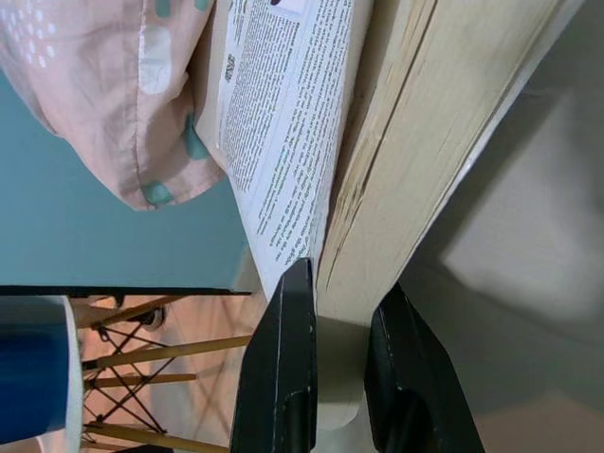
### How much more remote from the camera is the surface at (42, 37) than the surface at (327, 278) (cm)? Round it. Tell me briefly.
About 19 cm.

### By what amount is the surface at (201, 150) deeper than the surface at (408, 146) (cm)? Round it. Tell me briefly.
Just about 29 cm.

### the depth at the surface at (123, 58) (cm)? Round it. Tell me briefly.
The depth is 27 cm.

